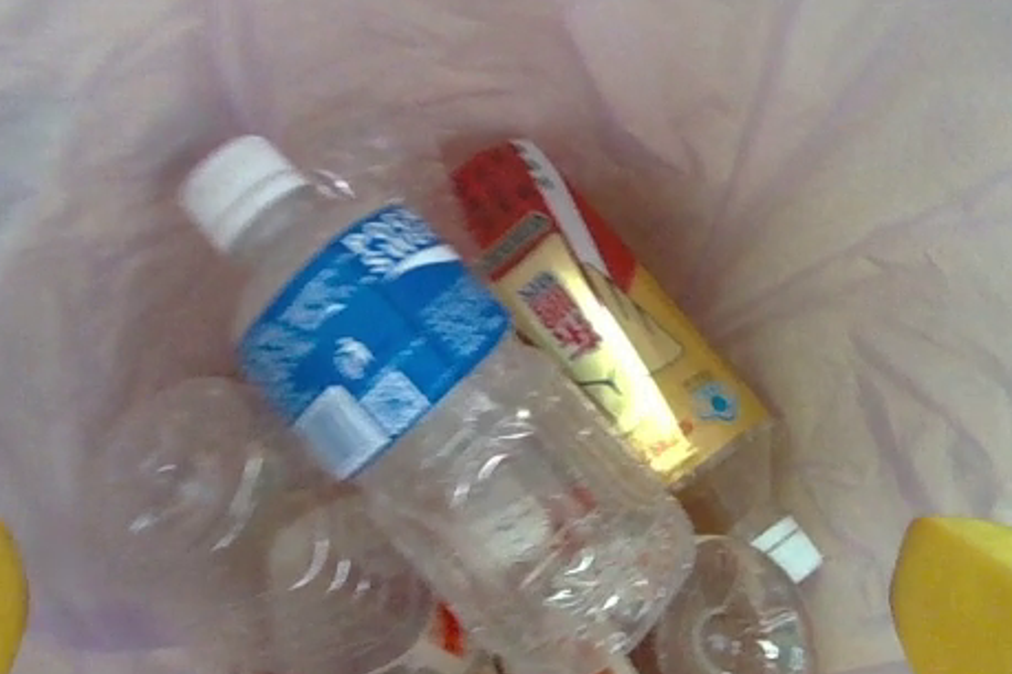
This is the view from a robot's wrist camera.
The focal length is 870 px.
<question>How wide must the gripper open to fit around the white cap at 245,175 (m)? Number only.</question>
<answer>0.029</answer>
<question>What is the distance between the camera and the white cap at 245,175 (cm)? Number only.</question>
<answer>22.7</answer>
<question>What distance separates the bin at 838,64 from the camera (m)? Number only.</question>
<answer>0.218</answer>
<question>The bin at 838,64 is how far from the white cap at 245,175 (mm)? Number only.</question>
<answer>155</answer>
